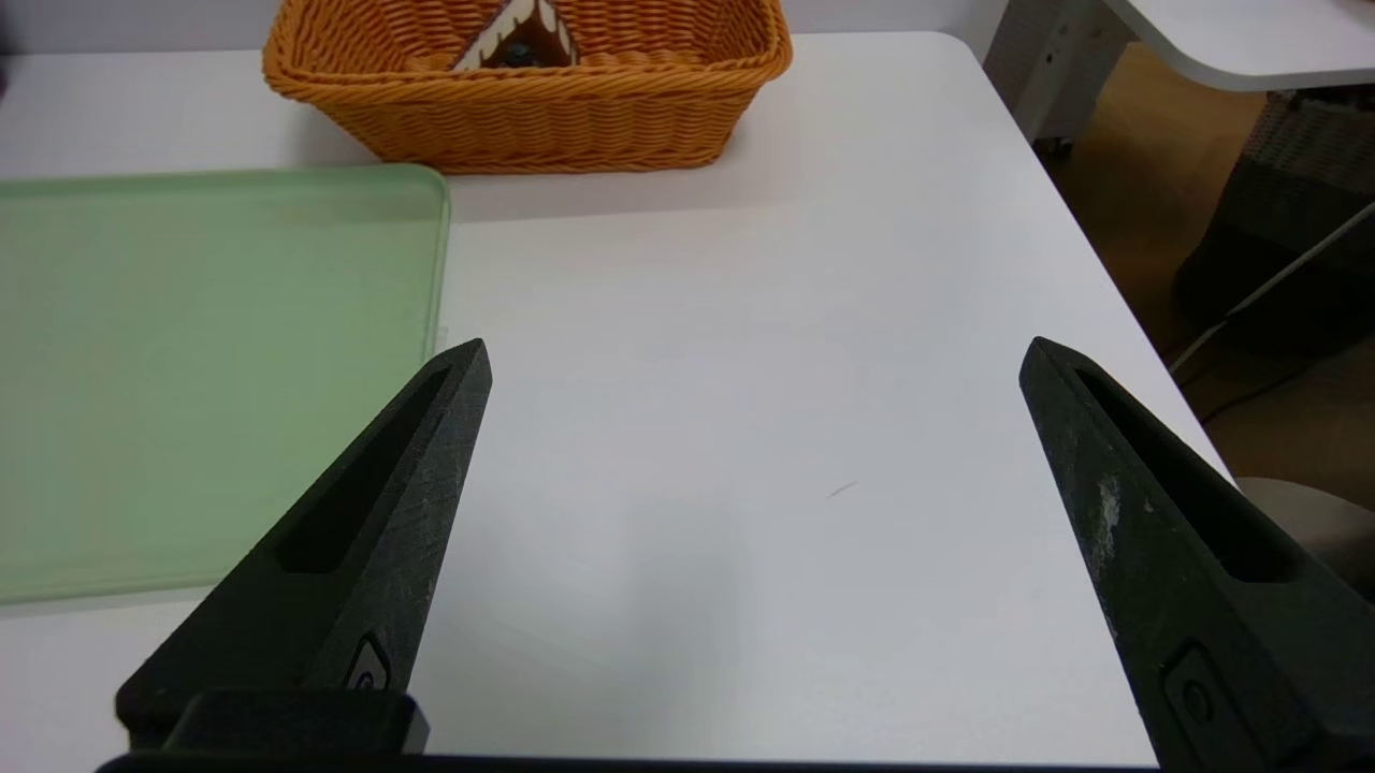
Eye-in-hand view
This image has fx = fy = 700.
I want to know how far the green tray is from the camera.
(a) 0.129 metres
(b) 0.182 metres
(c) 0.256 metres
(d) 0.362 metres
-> d
